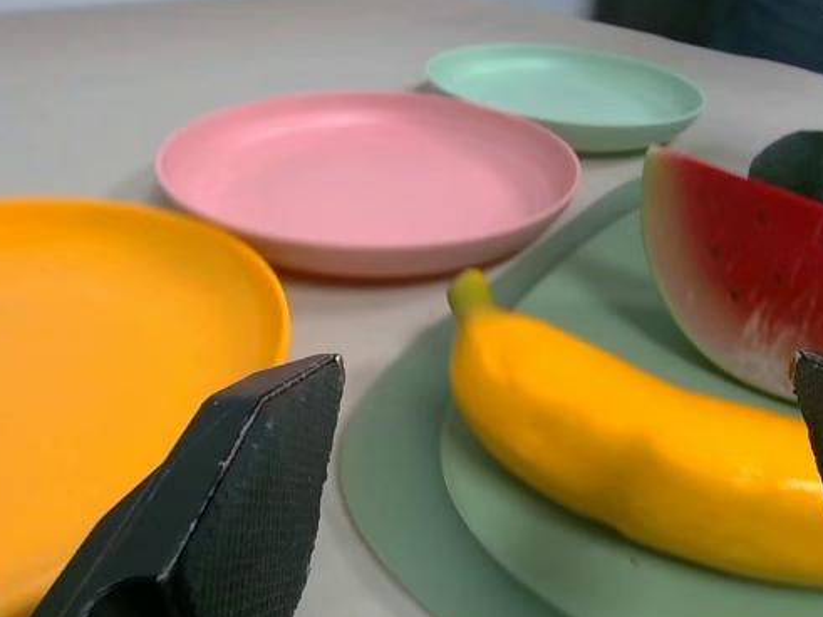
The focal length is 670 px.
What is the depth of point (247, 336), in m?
0.211
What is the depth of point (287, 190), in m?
0.312
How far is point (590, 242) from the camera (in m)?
0.294
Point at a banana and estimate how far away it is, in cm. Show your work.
Location: (644, 450)
Opposite edges: (611, 528), (675, 388)
Size in the image = √((675 − 611)² + (528 − 388)²) = 154 px
Real size ≈ 3.7 cm
Depth = focal length × real size / size in the image = 670 × 3.7 / 154 = 16.1 cm
